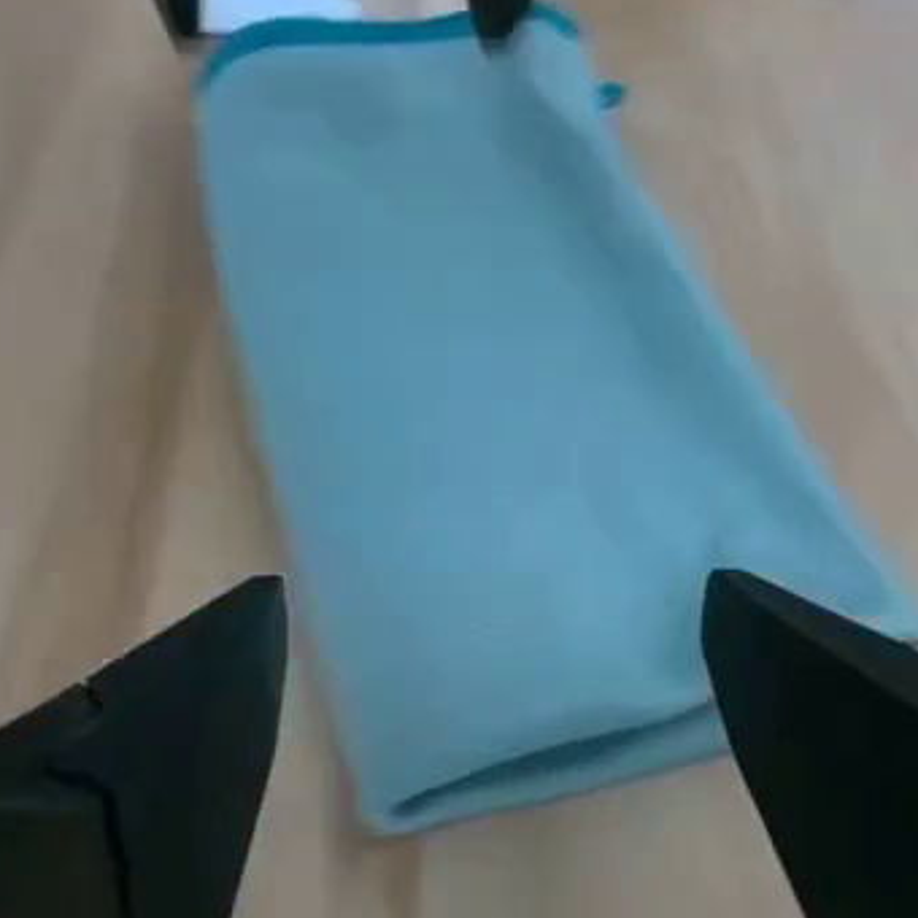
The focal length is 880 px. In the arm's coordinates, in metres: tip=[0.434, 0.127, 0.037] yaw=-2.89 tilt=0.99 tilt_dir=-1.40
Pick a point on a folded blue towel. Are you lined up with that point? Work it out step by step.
Folded blue towel: at (527, 411)
Going straight down, the gripper lands at: (446, 712)
Gap right in the picture ~ 0.018 m
Gap up in the picture ~ 0.063 m
Picture right, in the arm's axes = (cos(yaw), sin(yaw)) = (cos(-2.89), sin(-2.89)) = (-0.969, -0.249)
Picture up, in the arm's axes = (-sin(yaw), cos(yaw)) = (0.249, -0.969)
Move = gap right * picture right + gap up * picture up = 0.018 * (-0.969, -0.249) + 0.063 * (0.249, -0.969) = (-0.002, -0.066) m
Goal = tip + move = (0.434, 0.127) + (-0.002, -0.066) = (0.432, 0.061) m
Distance to move = sqrt((-0.002)**2 + (-0.066)**2) = 0.066 m
Lined up (within 0.02 m)? 0.066 >= 0.02, so no
